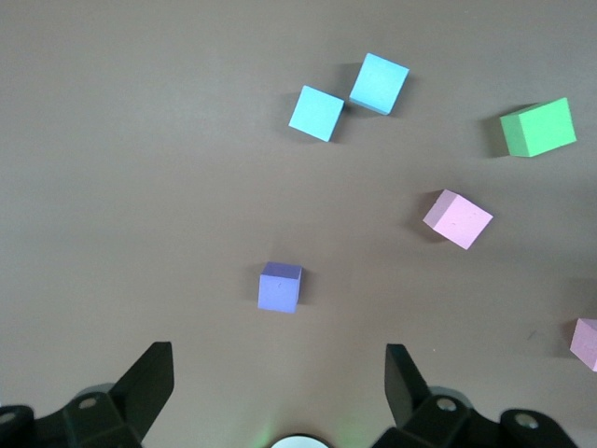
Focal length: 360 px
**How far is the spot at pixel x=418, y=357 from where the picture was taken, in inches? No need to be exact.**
25 inches

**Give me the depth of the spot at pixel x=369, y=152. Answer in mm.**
568 millimetres

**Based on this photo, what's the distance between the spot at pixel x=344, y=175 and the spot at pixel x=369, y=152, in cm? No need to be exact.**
5 centimetres

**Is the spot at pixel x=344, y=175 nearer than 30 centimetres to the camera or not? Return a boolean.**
false

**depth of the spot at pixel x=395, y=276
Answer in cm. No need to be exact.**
61 centimetres

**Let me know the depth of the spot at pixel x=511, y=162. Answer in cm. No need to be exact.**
55 centimetres

